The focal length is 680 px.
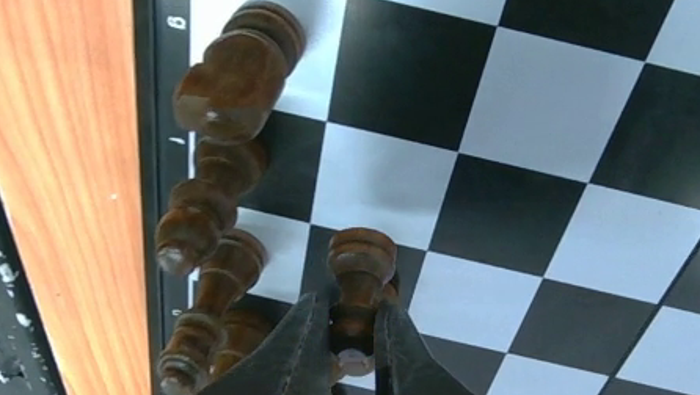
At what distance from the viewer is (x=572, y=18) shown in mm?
136

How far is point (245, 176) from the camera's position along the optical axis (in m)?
0.159

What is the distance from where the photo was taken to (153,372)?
0.232 meters

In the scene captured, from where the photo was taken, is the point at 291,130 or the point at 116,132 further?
the point at 116,132

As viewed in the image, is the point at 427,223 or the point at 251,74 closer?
the point at 251,74

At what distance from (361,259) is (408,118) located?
3.5 cm

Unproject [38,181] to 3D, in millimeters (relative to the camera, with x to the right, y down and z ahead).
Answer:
(-94, -5, 208)

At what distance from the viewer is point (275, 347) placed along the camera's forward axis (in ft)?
0.358

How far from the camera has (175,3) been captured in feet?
0.488

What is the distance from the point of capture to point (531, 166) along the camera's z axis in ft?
0.516

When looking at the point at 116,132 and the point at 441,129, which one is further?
the point at 116,132

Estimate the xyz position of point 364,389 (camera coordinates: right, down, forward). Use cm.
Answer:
(0.5, 6.3, 21.7)

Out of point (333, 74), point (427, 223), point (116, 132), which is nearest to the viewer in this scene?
point (333, 74)

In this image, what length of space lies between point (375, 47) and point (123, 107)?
0.079 metres

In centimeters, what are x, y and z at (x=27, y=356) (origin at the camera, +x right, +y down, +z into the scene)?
(-12.6, 6.3, 26.6)

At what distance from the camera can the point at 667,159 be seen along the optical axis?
15.0cm

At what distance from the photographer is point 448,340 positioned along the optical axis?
19.6 cm

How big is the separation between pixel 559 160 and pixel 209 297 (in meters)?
0.092

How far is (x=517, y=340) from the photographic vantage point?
19.2cm

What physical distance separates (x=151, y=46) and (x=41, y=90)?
0.169ft

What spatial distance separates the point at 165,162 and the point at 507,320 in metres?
0.102

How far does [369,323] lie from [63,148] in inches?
4.50

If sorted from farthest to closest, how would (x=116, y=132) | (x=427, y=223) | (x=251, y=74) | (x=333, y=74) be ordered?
(x=116, y=132), (x=427, y=223), (x=333, y=74), (x=251, y=74)
